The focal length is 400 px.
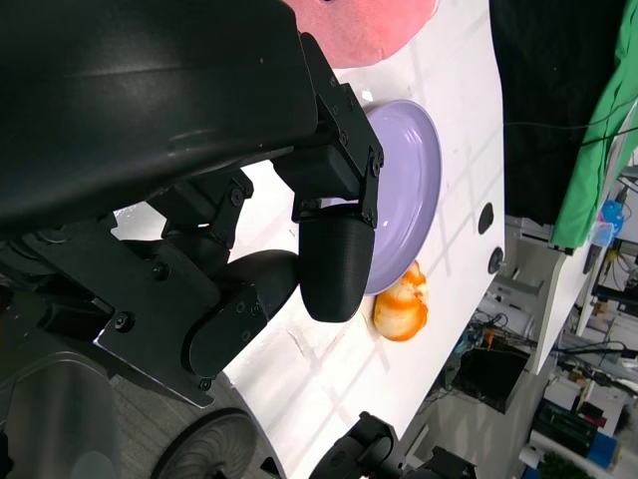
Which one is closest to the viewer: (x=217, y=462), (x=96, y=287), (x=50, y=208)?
(x=50, y=208)

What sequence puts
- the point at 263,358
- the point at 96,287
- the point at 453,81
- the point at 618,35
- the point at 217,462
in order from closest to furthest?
the point at 96,287
the point at 263,358
the point at 453,81
the point at 618,35
the point at 217,462

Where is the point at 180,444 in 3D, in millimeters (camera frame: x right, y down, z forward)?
(-400, 572, 1093)

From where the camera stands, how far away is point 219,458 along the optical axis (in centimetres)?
122.8

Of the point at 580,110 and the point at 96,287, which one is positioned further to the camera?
the point at 580,110

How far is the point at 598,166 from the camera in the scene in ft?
2.798

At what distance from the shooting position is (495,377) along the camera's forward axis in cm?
255.9

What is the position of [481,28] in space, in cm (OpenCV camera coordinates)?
(20.3, -27.2, 50.4)

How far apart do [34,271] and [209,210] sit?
2.17 inches

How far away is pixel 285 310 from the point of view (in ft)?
1.198

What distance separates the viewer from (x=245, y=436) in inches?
50.99

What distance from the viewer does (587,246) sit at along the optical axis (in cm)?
131.7

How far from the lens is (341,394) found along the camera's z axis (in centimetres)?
48.9

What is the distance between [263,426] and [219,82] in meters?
0.386

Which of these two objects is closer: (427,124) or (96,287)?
(96,287)

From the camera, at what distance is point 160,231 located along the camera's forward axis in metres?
0.250

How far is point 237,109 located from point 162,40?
0.059 feet

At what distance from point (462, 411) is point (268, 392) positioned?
270.7 centimetres

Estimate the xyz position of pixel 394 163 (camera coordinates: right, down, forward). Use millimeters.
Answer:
(75, -82, 423)

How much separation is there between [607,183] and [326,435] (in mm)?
948

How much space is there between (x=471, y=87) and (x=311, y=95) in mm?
506

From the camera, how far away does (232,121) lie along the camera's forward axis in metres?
0.072

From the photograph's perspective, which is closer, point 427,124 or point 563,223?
point 427,124
